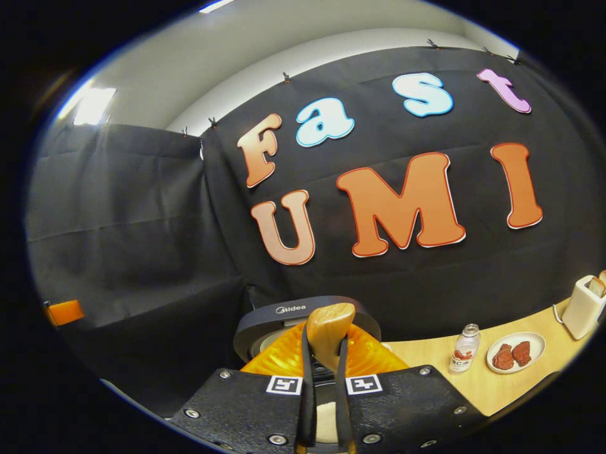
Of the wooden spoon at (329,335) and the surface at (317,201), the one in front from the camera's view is the wooden spoon at (329,335).
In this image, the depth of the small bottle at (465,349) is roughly 265 mm.
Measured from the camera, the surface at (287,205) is 769 mm away.
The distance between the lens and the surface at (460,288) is 473 mm.
